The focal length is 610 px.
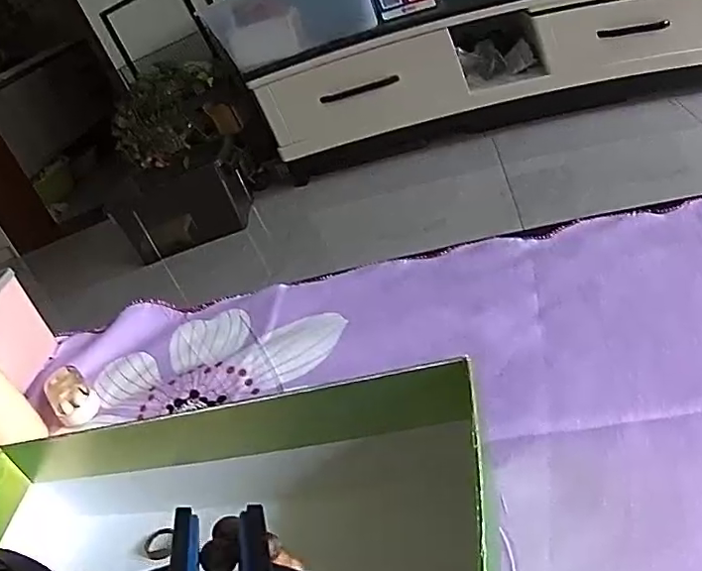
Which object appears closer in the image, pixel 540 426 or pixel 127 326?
pixel 540 426

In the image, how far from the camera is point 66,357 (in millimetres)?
542

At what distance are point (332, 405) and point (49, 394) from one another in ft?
1.035

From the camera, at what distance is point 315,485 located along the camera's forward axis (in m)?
0.298

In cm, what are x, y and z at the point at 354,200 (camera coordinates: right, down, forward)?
(1.4, -23.9, 172.1)

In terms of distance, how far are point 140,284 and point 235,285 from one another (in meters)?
0.407

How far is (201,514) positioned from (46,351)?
12.91 inches

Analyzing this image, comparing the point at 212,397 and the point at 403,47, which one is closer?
the point at 212,397

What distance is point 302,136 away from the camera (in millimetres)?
1812

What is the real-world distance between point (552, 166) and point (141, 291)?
3.997 ft

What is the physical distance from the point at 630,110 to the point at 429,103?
60.5cm

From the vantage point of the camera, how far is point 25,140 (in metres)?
2.851

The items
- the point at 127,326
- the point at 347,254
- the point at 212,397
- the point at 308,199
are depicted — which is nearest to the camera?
the point at 212,397

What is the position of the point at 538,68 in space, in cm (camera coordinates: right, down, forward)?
(57.0, -63.7, 166.1)

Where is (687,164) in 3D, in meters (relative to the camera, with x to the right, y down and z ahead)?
(0.839, -0.318, 1.322)

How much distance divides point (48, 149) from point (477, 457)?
3.378 meters

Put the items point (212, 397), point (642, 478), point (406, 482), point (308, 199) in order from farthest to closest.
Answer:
point (308, 199), point (212, 397), point (406, 482), point (642, 478)

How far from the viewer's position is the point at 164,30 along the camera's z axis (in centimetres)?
192.1

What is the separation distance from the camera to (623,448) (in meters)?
0.271

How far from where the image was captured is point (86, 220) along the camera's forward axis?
259.6cm

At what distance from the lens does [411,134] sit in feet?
5.973

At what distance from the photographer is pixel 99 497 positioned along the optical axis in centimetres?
32.5

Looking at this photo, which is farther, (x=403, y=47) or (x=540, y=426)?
(x=403, y=47)
